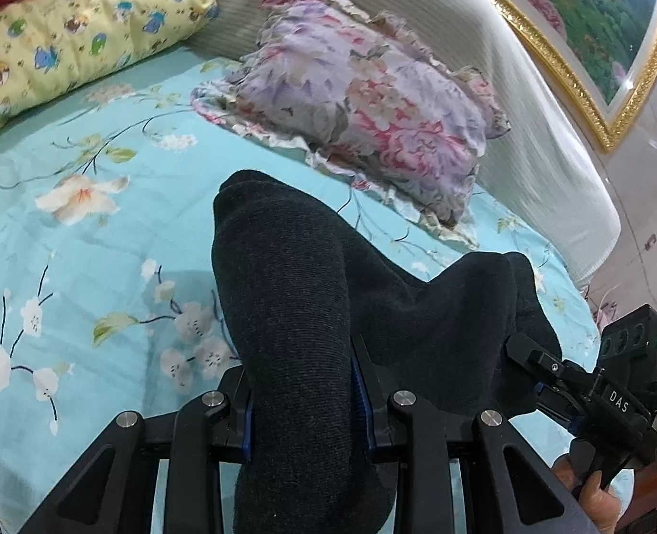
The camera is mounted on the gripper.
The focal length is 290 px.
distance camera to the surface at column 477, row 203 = 49.5 cm
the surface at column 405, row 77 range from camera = 32.5 cm
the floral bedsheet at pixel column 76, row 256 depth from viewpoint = 13.4 cm
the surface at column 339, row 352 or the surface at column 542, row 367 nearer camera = the surface at column 339, row 352
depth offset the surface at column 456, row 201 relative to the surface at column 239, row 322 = 30.8 cm
